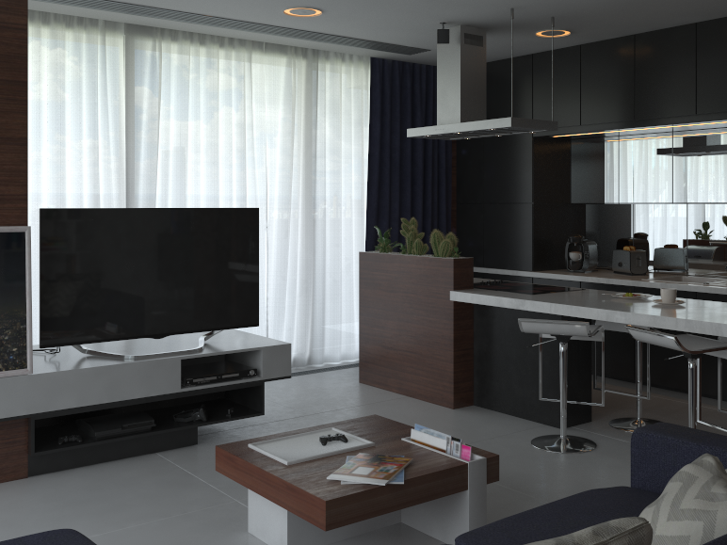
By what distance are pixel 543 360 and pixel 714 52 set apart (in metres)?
2.39

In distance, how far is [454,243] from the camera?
5.46 meters

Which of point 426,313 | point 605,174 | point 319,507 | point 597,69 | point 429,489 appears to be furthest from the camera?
point 605,174

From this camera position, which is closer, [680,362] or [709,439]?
[709,439]

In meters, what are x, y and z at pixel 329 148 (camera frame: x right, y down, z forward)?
(-0.28, -1.03, 6.83)

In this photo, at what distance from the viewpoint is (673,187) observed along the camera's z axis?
20.3ft

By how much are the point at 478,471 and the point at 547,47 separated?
13.8ft

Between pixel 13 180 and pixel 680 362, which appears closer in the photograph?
pixel 13 180

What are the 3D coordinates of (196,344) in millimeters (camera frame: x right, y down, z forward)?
(-955, 411, 4870)

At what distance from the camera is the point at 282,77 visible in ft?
21.4

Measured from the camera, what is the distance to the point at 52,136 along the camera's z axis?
5.55m

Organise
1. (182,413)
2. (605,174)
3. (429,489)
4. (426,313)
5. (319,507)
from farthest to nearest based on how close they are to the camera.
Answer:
(605,174) → (426,313) → (182,413) → (429,489) → (319,507)

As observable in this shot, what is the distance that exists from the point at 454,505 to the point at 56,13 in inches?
164

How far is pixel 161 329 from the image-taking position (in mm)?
4646

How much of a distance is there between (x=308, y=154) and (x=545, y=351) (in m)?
2.70

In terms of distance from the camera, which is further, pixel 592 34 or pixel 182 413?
pixel 592 34

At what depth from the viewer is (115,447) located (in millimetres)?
4390

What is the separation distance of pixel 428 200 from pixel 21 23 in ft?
13.4

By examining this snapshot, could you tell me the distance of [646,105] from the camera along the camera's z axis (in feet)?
19.0

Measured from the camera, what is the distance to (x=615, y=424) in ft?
16.2

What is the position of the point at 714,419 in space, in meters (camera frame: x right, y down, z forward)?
(2.14, 0.89, 5.06)

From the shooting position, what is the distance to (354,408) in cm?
542

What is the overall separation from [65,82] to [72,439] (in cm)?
254
